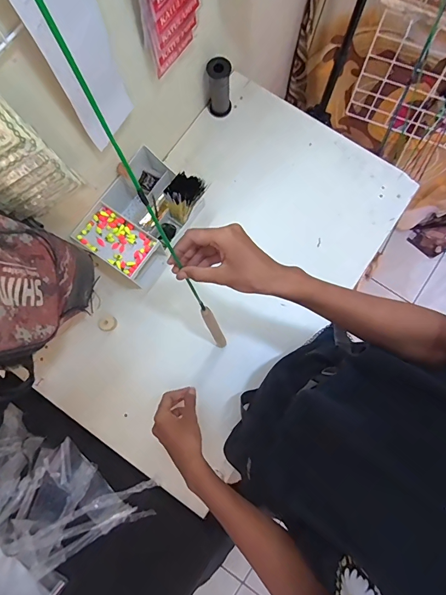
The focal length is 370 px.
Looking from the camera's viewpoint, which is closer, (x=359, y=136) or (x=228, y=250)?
(x=228, y=250)

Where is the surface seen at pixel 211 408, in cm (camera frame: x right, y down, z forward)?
(-2.3, 22.1, 73.5)

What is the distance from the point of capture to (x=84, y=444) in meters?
0.707

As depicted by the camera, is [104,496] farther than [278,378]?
Yes

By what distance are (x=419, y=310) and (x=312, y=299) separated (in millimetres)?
126

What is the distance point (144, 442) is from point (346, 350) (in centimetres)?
42.4

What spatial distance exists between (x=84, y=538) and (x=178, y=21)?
2.854 ft

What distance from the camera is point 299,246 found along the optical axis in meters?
0.790

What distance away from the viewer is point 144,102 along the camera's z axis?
0.665 meters

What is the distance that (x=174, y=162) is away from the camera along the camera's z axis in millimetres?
796

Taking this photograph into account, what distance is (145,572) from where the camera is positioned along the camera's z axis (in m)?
0.837

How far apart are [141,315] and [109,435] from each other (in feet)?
0.788

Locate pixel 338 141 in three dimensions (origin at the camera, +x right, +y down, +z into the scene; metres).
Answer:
(0.247, -0.334, 0.794)

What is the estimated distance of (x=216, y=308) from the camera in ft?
2.410

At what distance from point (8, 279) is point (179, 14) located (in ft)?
1.515

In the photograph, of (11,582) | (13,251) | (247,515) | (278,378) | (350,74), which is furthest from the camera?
(350,74)

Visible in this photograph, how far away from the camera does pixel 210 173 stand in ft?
2.636

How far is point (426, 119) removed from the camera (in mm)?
989

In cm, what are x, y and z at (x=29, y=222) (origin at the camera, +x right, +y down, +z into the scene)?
(-27.6, -10.7, 52.9)

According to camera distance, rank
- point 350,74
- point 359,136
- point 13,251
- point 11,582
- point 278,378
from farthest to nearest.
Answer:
point 359,136, point 350,74, point 11,582, point 278,378, point 13,251

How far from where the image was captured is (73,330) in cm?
74.8

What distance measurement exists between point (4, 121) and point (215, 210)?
47.9cm

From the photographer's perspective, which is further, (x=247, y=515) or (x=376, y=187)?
(x=376, y=187)
